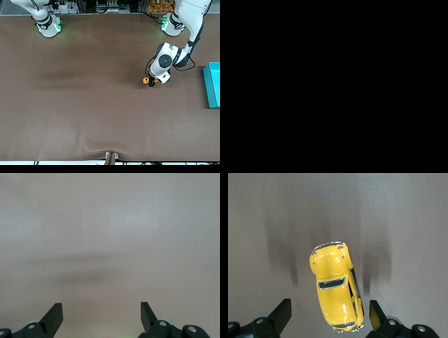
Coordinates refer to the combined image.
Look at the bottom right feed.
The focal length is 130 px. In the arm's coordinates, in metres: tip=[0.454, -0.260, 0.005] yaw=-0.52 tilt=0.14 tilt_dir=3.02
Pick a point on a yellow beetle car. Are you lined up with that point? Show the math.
Yellow beetle car: pixel (337, 288)
Spot straight below the gripper: (330, 307)
Gap right in the image ≈ 0.012 m
Gap up in the image ≈ 0.033 m
Image right, in the arm's axes = (cos(yaw), sin(yaw)) = (cos(-0.52), sin(-0.52)) = (0.868, -0.497)
Image up, in the arm's axes = (-sin(yaw), cos(yaw)) = (0.497, 0.868)
Move = gap right * image right + gap up * image up = 0.012 * (0.868, -0.497) + 0.033 * (0.497, 0.868) = (0.027, 0.023) m
New position = tip + move = (0.454, -0.260) + (0.027, 0.023) = (0.481, -0.237) m
Distance to move = sqrt(0.027^2 + 0.023^2) = 0.035 m
Lined up (within 0.02 m)? 0.035 >= 0.02, so no
